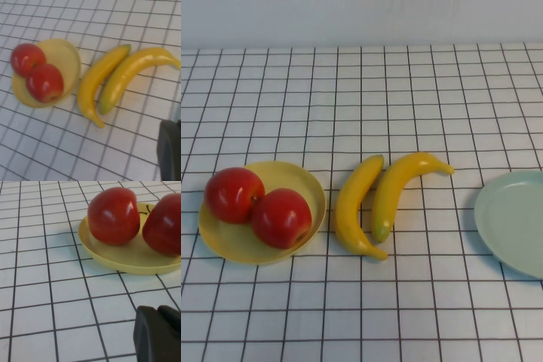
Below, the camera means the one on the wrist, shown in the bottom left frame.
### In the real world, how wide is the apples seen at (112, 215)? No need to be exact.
0.07 metres.

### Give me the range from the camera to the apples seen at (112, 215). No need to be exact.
0.31 metres.

